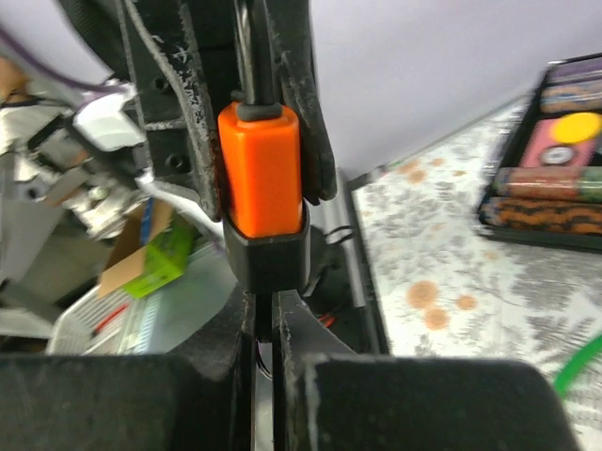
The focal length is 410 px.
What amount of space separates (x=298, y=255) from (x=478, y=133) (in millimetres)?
628

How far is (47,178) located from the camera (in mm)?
790

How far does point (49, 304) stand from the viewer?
2.337 meters

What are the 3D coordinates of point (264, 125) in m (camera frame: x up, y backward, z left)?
(0.022, -0.089, 0.008)

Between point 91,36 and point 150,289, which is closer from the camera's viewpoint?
point 91,36

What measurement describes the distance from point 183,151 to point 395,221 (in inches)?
20.01

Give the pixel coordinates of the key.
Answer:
(264,329)

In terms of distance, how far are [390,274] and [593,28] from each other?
1.653 ft

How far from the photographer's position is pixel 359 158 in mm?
801

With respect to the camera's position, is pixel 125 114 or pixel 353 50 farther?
pixel 353 50

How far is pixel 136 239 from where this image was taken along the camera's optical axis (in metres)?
0.984

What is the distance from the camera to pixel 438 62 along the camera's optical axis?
686 mm

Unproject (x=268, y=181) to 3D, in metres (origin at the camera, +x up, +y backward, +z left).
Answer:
(0.010, -0.093, 0.008)

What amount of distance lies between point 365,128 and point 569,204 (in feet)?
1.255

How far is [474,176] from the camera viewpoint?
0.600 meters

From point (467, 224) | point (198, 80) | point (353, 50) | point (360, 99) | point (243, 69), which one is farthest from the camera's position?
point (360, 99)

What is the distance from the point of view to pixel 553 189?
1.534 ft

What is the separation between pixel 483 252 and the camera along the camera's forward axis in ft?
1.680
